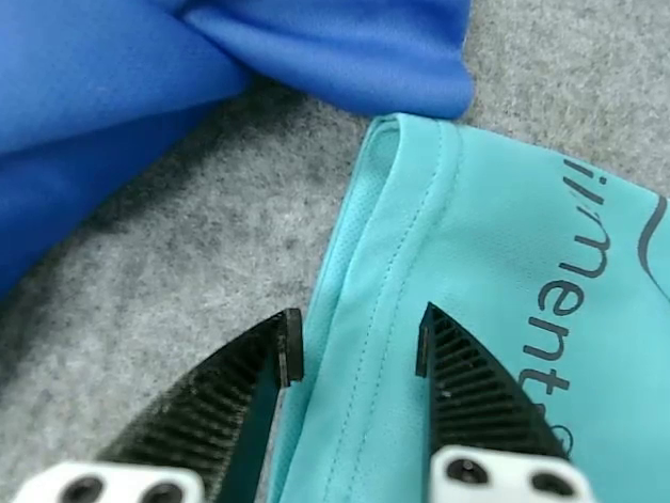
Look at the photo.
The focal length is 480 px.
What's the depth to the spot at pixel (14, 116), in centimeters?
Around 8.7cm.
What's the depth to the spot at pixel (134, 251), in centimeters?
Around 14.0cm.
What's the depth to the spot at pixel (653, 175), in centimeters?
Around 15.9cm.
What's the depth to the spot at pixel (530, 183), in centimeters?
Around 13.5cm.
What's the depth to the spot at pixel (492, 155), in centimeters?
Around 13.1cm.
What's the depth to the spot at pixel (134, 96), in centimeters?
Around 9.4cm.
